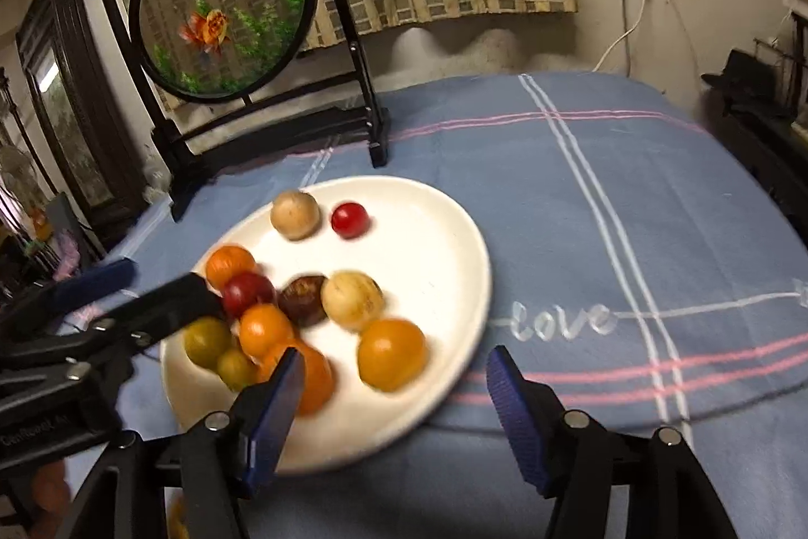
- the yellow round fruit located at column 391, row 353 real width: 37 mm
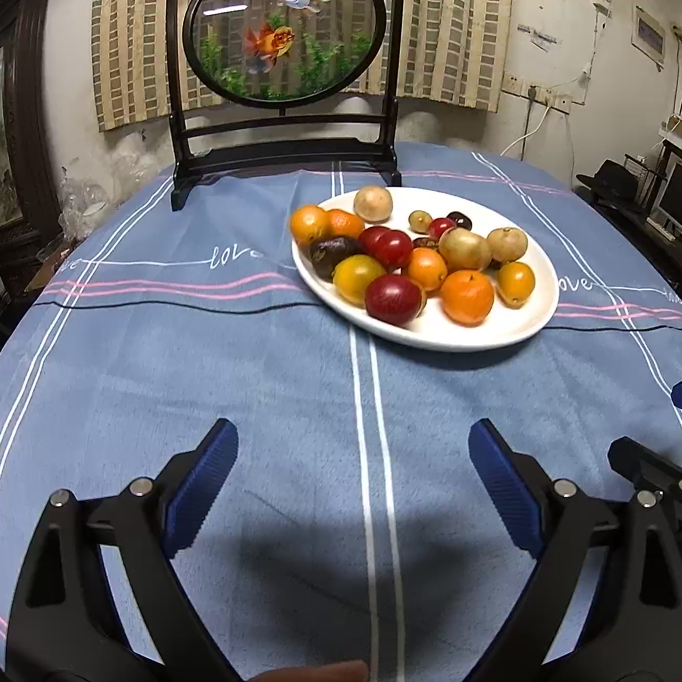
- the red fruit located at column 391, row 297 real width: 39 mm
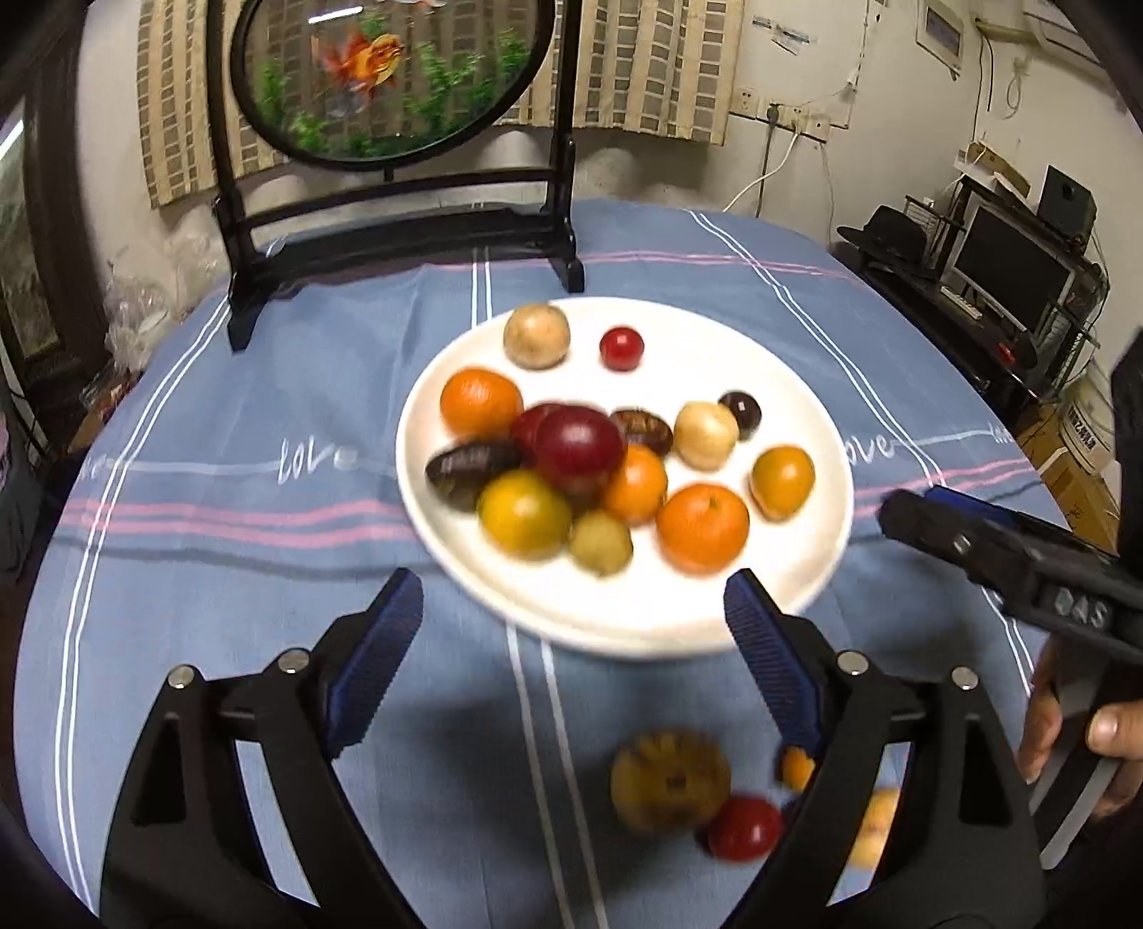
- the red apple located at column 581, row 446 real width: 36 mm
